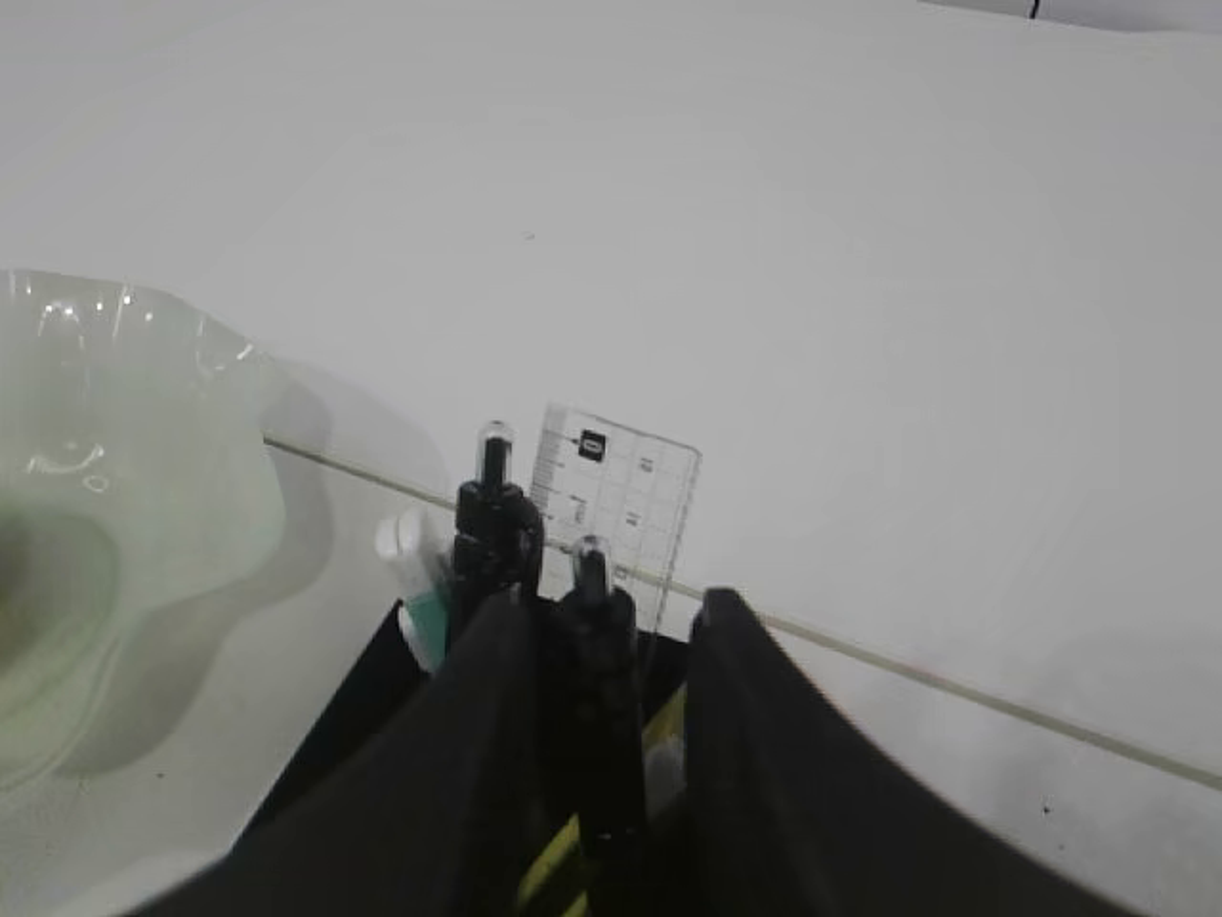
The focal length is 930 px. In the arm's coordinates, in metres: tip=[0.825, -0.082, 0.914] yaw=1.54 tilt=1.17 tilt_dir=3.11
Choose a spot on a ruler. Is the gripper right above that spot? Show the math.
Ruler: at (617, 482)
Spot straight below the gripper: (603, 714)
Gap right in the picture ≈ 0.003 m
Gap up in the picture ≈ 0.037 m
Picture right, in the arm's axes = (cos(yaw), sin(yaw)) = (cos(1.54), sin(1.54)) = (0.031, 1.000)
Picture up, in the arm's axes = (-sin(yaw), cos(yaw)) = (-1.000, 0.031)
Move = gap right × picture right + gap up × picture up = 0.003 × (0.031, 1.000) + 0.037 × (-1.000, 0.031) = (-0.037, 0.004) m
Goal = tip + move = (0.825, -0.082) + (-0.037, 0.004) = (0.788, -0.078) m
Length of the move = √((-0.037)² + 0.004²) = 0.037 m
Lined up (within 0.02 m)? 0.037 ≥ 0.02, so no
